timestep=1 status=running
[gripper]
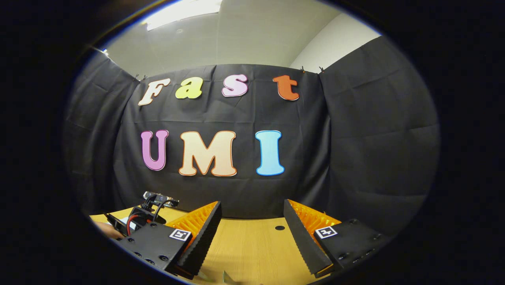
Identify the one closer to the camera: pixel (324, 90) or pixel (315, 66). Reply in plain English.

The nearer one is pixel (324, 90).

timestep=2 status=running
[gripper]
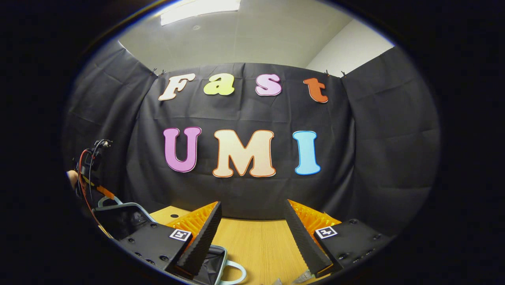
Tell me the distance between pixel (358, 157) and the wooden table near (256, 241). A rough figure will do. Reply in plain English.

Approximately 96 centimetres.

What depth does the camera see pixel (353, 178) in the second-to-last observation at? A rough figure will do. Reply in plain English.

Depth: 58 centimetres.

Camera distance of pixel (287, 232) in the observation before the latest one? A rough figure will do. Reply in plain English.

53 centimetres or so.

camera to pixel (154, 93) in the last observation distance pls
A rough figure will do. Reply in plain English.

79 centimetres or so.

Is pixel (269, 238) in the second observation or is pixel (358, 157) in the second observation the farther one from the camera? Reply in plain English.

Pixel (358, 157) in the second observation is the farther one.

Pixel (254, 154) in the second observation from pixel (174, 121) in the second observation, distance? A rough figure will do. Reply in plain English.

Estimated: 61 centimetres.

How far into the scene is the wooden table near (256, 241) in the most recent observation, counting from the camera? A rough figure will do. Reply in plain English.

Roughly 44 centimetres.

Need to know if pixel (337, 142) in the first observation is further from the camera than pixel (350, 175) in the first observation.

Yes

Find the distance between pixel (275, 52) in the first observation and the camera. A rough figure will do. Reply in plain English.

160 centimetres, roughly.

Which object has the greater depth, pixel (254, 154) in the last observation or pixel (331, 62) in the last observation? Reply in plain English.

Pixel (331, 62) in the last observation, it's more distant.

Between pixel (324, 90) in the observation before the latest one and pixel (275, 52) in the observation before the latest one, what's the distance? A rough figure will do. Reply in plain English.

Estimated: 147 centimetres.

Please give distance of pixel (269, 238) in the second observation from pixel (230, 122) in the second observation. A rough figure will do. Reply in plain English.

Around 78 centimetres.

